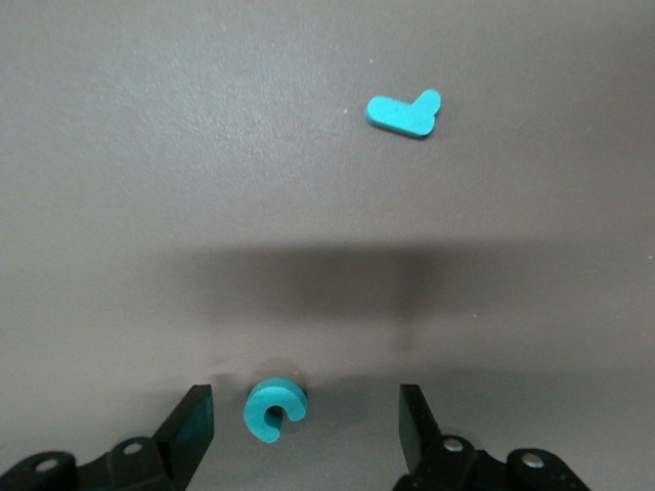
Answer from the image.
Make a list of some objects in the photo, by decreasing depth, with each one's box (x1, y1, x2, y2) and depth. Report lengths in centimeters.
1. turquoise C-shaped piece: [244, 377, 307, 443], 16.0 cm
2. turquoise C-shaped piece: [366, 89, 441, 138], 14.5 cm

